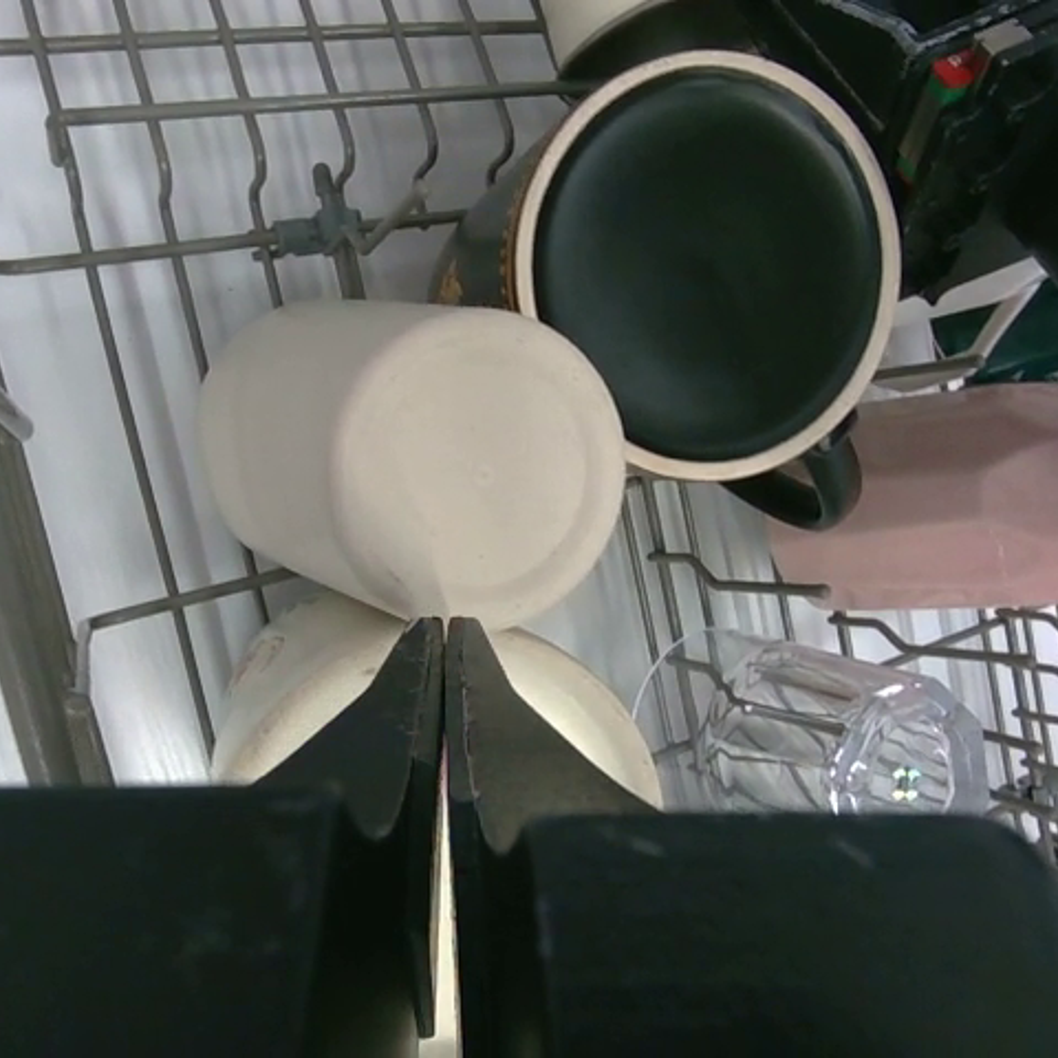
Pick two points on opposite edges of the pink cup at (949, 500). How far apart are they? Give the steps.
True span ≈ 7.3 cm
Edges: (947, 395), (952, 606)
Apparent span = √((952 − 947)² + (606 − 395)²) = 211 px
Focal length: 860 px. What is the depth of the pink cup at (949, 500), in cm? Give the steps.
Depth = focal length × true span / apparent span = 860 × 7.3 / 211 = 29.8 cm
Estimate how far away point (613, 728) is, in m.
0.188
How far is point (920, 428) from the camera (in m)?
0.297
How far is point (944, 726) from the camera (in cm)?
26.8
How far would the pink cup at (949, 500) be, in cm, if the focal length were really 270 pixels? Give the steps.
Depth = focal length × true span / apparent span = 270 × 7.3 / 211 = 9.3 cm
